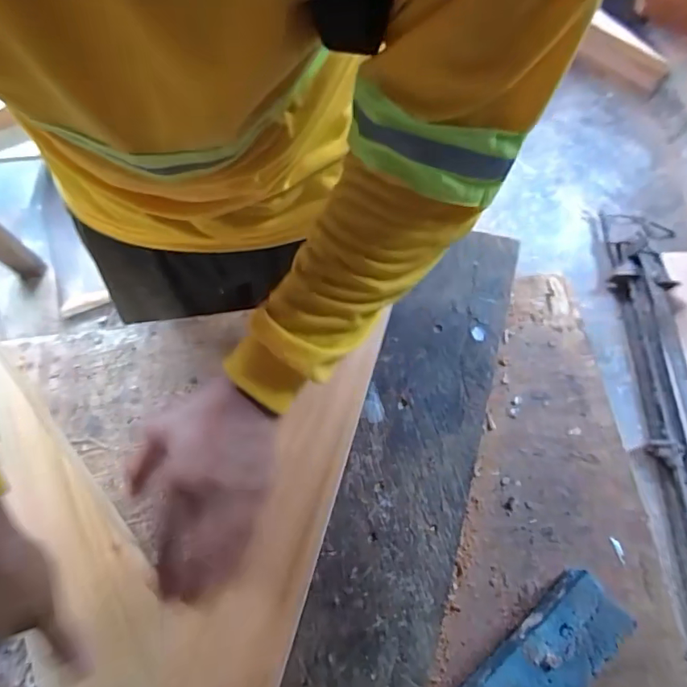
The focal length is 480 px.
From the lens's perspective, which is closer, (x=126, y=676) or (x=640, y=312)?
(x=126, y=676)

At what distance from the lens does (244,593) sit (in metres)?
0.361

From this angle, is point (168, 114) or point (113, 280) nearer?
point (168, 114)

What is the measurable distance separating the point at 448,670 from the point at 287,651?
0.432ft

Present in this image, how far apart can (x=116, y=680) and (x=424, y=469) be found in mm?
296

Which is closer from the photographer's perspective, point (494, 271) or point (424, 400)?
point (424, 400)

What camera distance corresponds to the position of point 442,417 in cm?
44.0

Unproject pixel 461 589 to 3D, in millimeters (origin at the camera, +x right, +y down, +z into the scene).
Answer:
(99, 209, 398)

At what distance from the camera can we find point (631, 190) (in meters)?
1.471

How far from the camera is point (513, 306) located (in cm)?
50.1

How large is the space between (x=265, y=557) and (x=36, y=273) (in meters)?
1.356

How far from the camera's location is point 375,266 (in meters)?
0.341

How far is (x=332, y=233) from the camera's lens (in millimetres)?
341

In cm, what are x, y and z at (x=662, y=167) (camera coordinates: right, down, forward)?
(93.4, -51.3, 146.2)

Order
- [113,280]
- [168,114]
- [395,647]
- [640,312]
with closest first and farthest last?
[168,114], [395,647], [113,280], [640,312]

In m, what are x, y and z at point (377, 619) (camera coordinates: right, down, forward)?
(0.027, 0.224, 0.376)

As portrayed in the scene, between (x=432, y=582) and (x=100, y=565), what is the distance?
276 mm

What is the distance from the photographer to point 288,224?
529mm

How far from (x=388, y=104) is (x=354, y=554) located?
337 mm

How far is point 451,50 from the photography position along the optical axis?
24.7 centimetres

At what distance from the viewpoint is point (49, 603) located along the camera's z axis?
12.33 inches

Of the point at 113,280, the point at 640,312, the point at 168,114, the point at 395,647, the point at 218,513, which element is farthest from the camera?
the point at 640,312

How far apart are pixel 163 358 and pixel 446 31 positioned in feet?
1.245
